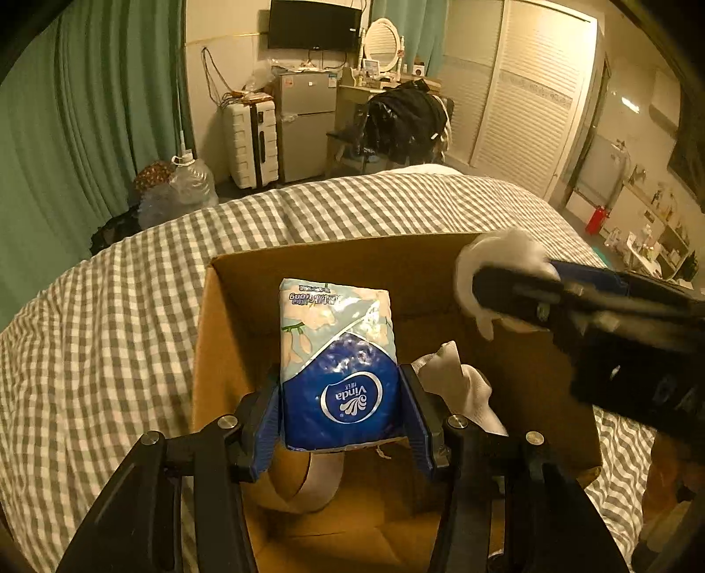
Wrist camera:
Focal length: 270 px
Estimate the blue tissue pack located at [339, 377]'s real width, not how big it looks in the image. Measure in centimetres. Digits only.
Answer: 4.6
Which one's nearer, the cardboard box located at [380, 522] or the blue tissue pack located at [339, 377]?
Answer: blue tissue pack
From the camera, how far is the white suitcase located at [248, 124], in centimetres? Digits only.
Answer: 118.6
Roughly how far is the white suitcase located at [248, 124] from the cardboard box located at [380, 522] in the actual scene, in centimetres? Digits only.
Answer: 162.6
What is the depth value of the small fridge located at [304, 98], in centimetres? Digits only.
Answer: 127.9
